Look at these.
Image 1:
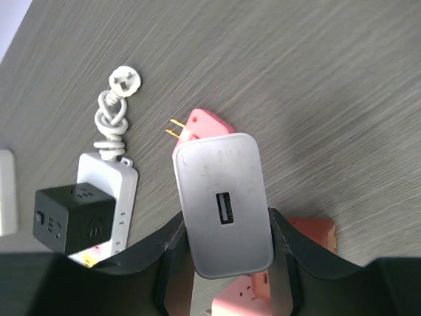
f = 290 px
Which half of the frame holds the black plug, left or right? left
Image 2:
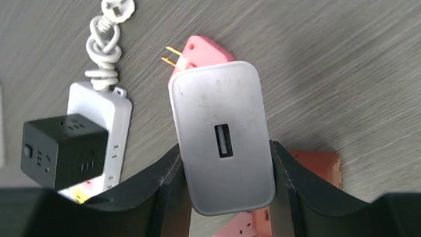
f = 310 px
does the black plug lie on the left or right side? left
